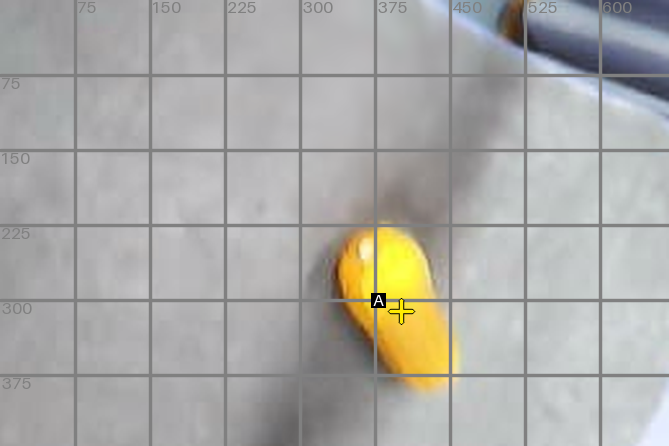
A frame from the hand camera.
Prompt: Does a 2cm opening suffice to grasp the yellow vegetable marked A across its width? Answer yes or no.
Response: no

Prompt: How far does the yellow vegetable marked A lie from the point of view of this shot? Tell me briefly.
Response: Depth: 57.7cm.

